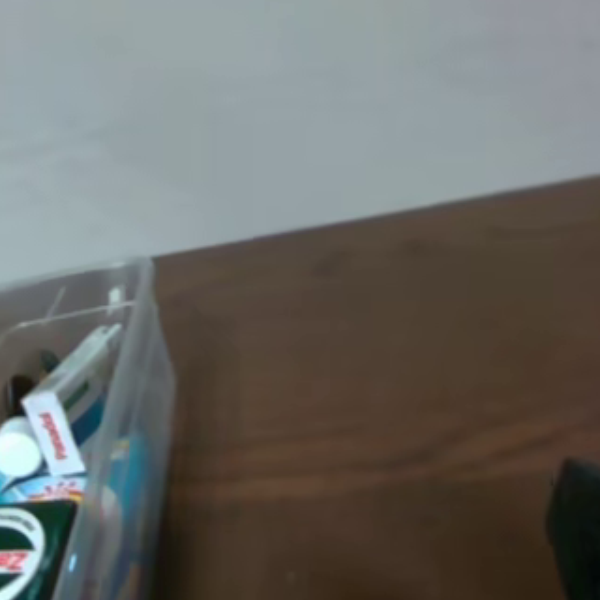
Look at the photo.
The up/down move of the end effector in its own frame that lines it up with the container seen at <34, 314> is 0.133 metres down.
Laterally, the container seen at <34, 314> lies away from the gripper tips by 0.156 metres left.
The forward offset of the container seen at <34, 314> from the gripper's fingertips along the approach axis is 0.316 metres.
